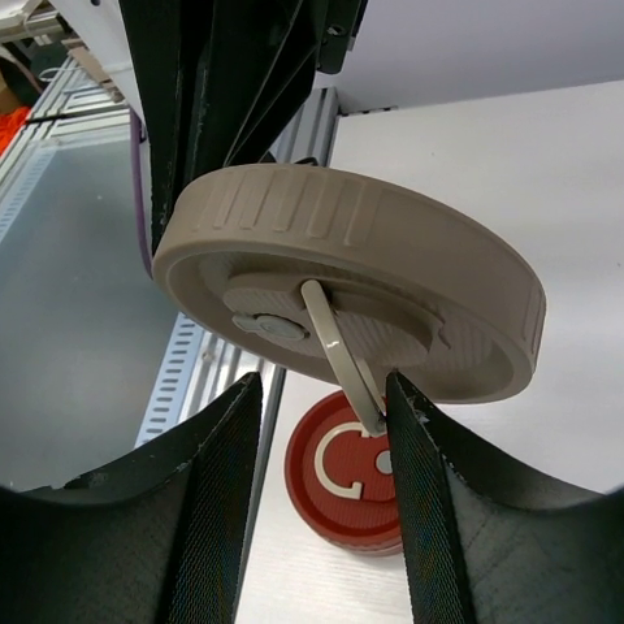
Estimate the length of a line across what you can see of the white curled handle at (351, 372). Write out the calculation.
Real size ≈ 4.7 cm
Endpoints: (307, 283), (383, 435)
Size in the image = √((383 − 307)² + (435 − 283)²) = 170 px
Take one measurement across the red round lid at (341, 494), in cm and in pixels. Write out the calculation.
Real size ≈ 10.9 cm
Endpoints: (328, 397), (349, 549)
Size in the image = √((349 − 328)² + (549 − 397)²) = 153 px
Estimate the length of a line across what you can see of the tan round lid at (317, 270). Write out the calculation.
Real size ≈ 9.7 cm
Endpoints: (167, 225), (540, 337)
Size in the image = √((540 − 167)² + (337 − 225)²) = 389 px
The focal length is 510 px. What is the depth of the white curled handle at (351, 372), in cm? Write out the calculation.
Distance from the camera = focal length × real size ÷ size in the image = 510 × 4.7 ÷ 170 = 14.1 cm
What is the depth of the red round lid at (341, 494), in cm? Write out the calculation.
Distance from the camera = focal length × real size ÷ size in the image = 510 × 10.9 ÷ 153 = 36.3 cm
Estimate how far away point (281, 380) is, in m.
0.491
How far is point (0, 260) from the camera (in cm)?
70.6
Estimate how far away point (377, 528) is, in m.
0.337
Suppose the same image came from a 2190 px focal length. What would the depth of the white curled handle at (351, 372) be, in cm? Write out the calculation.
Distance from the camera = focal length × real size ÷ size in the image = 2190 × 4.7 ÷ 170 = 60.5 cm
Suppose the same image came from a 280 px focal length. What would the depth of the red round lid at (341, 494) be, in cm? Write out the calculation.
Distance from the camera = focal length × real size ÷ size in the image = 280 × 10.9 ÷ 153 = 19.9 cm
